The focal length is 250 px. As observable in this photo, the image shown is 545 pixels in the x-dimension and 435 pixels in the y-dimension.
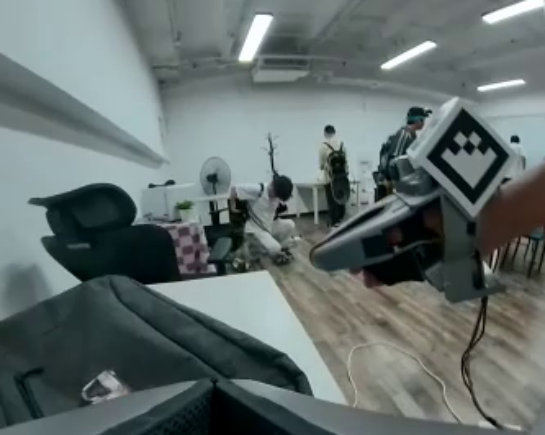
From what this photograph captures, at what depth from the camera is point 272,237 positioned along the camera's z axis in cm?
272.3

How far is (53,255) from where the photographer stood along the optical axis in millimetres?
630

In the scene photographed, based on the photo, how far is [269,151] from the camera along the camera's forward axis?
4766mm

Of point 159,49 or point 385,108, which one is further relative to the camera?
point 385,108

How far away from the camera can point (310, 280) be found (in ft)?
7.53

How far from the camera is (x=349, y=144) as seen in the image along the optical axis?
5.30 meters

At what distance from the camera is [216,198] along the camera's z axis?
3592 millimetres

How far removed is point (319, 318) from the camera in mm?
1676

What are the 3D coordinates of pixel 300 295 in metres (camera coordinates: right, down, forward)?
(0.248, 0.642, 2.030)

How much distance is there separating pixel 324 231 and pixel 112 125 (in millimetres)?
3373

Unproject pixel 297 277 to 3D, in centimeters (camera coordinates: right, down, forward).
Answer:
(25.0, 57.4, 239.1)

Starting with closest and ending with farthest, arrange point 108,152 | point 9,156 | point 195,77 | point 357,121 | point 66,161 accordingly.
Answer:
point 9,156, point 66,161, point 108,152, point 195,77, point 357,121

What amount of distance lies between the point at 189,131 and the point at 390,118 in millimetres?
4369

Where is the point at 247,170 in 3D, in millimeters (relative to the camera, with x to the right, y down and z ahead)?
(-451, -898, 4757)

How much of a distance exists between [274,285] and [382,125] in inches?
233.87

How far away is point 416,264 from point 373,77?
5985mm

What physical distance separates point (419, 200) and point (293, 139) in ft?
16.43

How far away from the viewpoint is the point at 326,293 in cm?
204.1

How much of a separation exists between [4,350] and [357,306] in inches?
77.82

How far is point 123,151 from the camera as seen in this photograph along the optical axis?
2002 mm

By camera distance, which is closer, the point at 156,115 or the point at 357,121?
the point at 156,115

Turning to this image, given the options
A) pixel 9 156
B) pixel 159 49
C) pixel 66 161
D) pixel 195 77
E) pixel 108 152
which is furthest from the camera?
pixel 195 77

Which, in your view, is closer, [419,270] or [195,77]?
[419,270]
